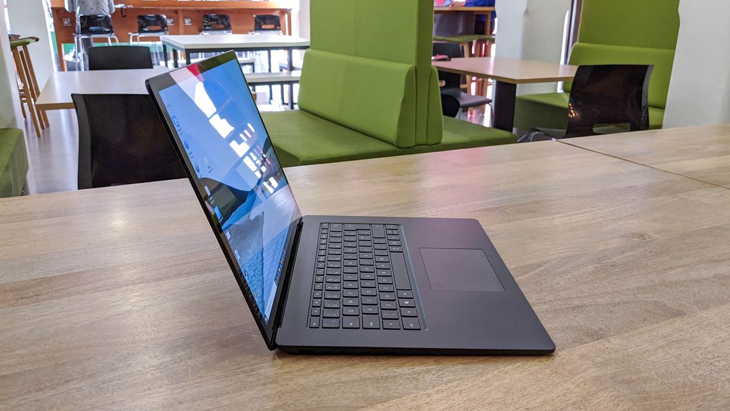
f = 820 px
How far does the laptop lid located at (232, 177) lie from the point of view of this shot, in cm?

Around 74.3 cm.

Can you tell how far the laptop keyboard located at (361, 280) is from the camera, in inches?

It's roughly 31.9 in from the lens.

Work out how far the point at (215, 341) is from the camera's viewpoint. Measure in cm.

Around 72.8 cm.

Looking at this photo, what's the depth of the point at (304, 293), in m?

0.788 m from the camera.

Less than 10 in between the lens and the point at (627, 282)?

no

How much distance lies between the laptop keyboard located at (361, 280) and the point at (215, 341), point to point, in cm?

Straight line: 16.1 cm.

